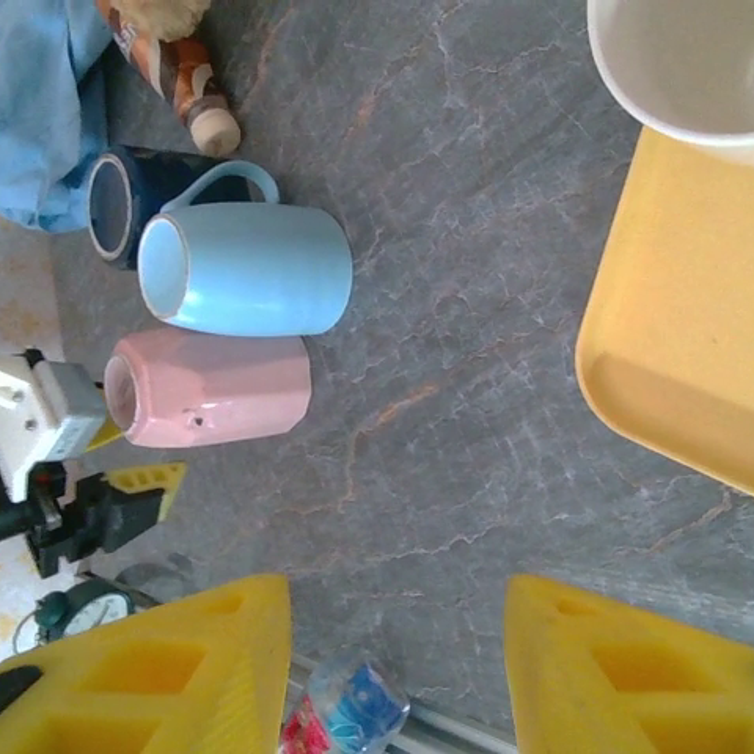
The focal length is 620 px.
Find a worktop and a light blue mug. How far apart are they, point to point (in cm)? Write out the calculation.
Worktop: at (486, 314), depth ~ 31.6 cm
Light blue mug: at (258, 270), depth ~ 33.5 cm
Difference across the image ~ 12.4 cm
Depth difference = 33.5 - 31.6 = 1.9 cm
Total distance = sqrt(difference across the image**2 + depth difference**2) = sqrt(12.4**2 + 1.9**2) = 12.5 cm
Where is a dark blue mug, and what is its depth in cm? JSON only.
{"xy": [109, 201], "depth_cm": 41.2}
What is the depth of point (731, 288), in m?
0.23
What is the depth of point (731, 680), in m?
0.06
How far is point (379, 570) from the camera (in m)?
0.39
